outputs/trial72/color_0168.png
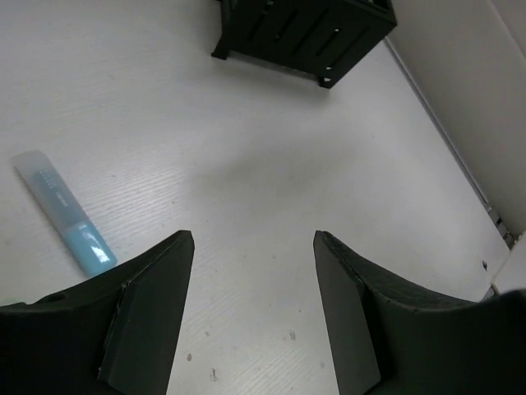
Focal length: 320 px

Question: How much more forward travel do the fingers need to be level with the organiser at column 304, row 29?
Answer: approximately 0.307 meters

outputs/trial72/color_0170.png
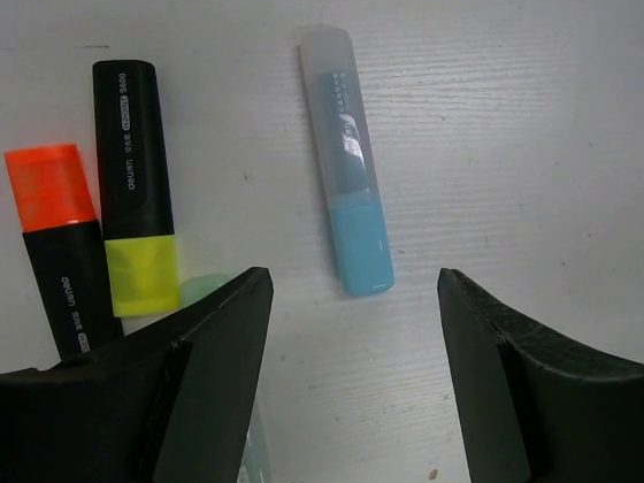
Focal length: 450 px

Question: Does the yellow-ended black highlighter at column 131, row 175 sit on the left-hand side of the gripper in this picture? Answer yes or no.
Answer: yes

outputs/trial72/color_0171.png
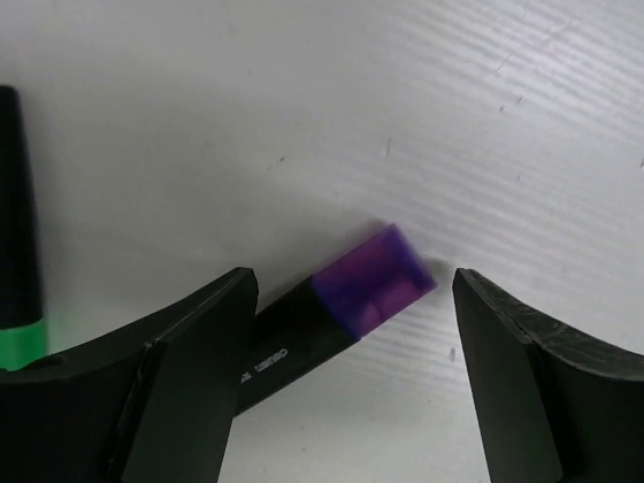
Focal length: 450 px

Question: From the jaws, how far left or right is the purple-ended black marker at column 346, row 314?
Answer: 0.002 meters left

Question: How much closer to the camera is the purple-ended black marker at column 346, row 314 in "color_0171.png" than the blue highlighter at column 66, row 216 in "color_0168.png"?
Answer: 0.114 meters

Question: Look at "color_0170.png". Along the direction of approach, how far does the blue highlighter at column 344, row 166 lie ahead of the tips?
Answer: approximately 0.063 meters

